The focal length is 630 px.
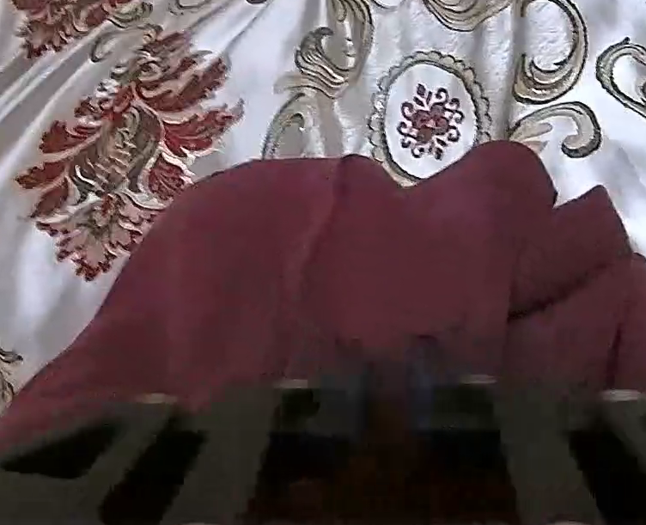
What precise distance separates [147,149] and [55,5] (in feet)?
0.905

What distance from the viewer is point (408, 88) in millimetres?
315

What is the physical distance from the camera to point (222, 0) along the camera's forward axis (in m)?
0.441

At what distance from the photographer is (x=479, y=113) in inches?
11.48

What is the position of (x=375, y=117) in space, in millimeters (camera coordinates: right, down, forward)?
(26, -73, 317)

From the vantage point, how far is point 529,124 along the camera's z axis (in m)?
0.258

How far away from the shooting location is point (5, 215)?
0.362 metres

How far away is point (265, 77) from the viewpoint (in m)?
0.341

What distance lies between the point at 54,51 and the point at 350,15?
0.910 ft

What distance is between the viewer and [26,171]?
38.5cm

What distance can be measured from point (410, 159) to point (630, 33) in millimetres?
121

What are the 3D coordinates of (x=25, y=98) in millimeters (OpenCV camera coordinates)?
(-222, -115, 423)

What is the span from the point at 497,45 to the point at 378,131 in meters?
0.074

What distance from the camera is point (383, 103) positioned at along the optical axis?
1.041 feet

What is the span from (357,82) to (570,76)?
0.375 ft

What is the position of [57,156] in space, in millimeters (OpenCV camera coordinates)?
(-172, -64, 383)

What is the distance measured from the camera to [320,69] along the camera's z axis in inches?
13.09
